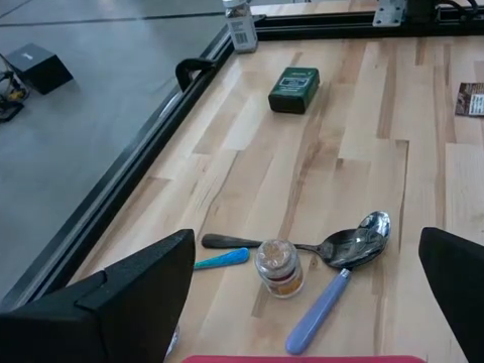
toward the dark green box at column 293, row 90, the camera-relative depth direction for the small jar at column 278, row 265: farther
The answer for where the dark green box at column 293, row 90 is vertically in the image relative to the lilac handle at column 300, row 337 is up.
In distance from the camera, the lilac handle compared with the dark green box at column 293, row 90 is closer.
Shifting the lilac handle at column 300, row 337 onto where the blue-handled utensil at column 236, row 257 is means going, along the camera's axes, 6.6cm left, 5.6cm up and 6.8cm forward.
